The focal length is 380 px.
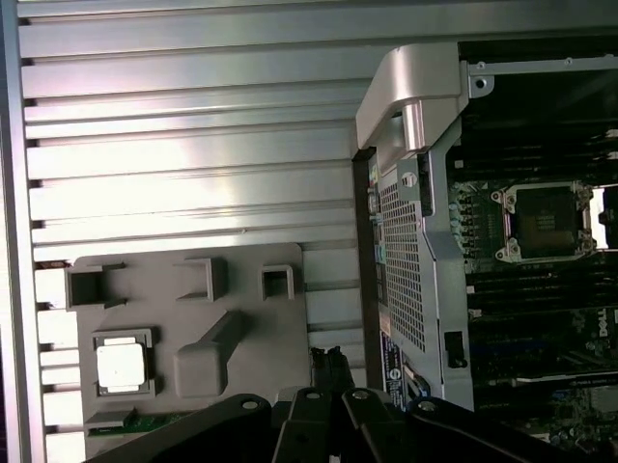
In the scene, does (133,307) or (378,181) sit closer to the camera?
(378,181)

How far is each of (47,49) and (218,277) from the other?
281 mm

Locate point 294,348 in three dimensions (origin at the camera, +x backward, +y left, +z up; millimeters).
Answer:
(-368, 13, -106)

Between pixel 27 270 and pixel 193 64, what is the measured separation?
258 mm

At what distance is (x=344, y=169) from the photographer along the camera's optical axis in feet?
1.229

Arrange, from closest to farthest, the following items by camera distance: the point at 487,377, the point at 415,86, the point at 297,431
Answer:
1. the point at 297,431
2. the point at 415,86
3. the point at 487,377

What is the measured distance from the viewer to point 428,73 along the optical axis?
20.7cm

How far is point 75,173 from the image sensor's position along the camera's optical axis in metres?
0.369

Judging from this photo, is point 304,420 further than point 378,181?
No

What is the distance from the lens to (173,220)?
1.216 ft

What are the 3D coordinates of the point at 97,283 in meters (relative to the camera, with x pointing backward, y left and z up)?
(-0.361, 0.200, -0.042)

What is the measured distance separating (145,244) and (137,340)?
0.091m

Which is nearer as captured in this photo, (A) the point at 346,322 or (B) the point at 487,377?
(B) the point at 487,377

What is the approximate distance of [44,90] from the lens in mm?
369

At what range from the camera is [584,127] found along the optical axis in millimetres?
361

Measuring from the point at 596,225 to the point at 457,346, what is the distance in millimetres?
249

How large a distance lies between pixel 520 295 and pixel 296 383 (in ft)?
0.749

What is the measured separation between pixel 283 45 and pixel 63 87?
219 millimetres

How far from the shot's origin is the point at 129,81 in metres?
0.371

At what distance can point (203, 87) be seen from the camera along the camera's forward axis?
0.372 metres

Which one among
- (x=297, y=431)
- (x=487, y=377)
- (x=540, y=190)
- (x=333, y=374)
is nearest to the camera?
(x=297, y=431)

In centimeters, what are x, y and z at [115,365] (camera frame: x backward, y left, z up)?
(-34.7, 17.5, -11.6)

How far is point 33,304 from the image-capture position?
367 millimetres
